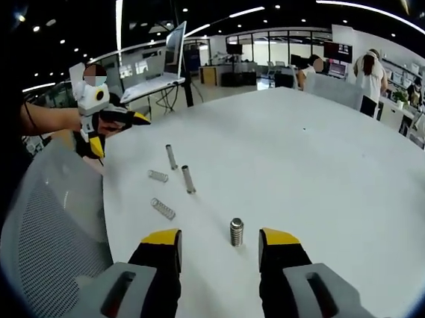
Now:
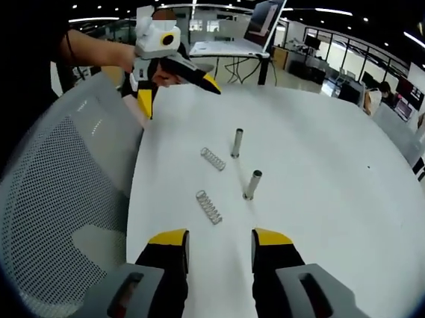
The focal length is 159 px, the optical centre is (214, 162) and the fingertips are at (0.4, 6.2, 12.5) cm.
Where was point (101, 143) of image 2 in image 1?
[72, 199]
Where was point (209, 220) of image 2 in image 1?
[166, 218]
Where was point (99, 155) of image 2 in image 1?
[73, 211]
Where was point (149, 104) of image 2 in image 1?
[99, 146]
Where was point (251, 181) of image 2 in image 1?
[184, 175]
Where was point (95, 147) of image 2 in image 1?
[67, 205]
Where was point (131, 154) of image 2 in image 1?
[98, 203]
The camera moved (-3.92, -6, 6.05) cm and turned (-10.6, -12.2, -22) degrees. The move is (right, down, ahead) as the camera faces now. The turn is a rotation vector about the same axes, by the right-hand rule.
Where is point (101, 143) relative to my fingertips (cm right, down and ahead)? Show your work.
In image 1: (72, 199)
Lens distortion: too large to triangulate
Estimated depth: about 21.7 cm
Right of the camera: about -19.1 cm
Down from the camera: about -3.2 cm
From the fingertips = (right, down, depth) - fingertips = (-19.1, -3.2, 21.7) - (0.4, 6.2, 12.5) = (-19.5, -9.4, 9.2) cm
Between the fingers? no
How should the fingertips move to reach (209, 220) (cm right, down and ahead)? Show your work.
In image 1: (166, 218)
Lens distortion: small
With the camera's turn undone = (166, 218) rotated by (10.6, 12.2, 22) degrees = (191, 172)
Shift in y = 172 - 220 = -48 px
Pixels from centre = 172 - 162 = 10 px
Depth = (focal length * move down - pixels from centre * move ahead) / shift = (159 * (-6) - 10 * 6.05) / (-48) = (-954 - 60.5) / (-48) = -1014.5 / (-48) = 21.1 cm
Right of the camera: about -0.6 cm
Down from the camera: about 8.1 cm
From the fingertips = (right, down, depth) - fingertips = (-0.6, 8.1, 21.1) - (0.4, 6.2, 12.5) = (-1.0, 1.9, 8.6) cm
Between the fingers? no
